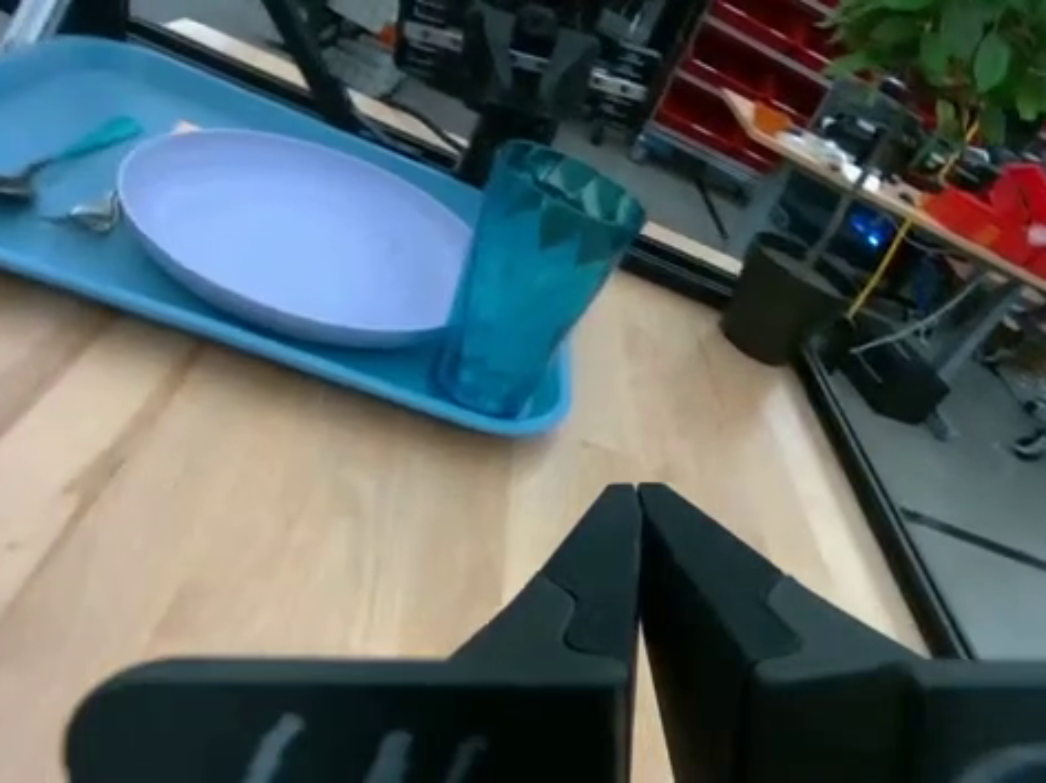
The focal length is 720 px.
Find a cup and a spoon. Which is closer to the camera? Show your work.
Cup: pixel (562, 217), depth ~ 35.8 cm
Spoon: pixel (1, 186), depth ~ 40.7 cm
Comparison: 35.8 < 40.7
Answer: cup
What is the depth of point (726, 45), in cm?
395.4
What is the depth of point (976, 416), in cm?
316.4
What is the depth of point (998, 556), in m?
2.268
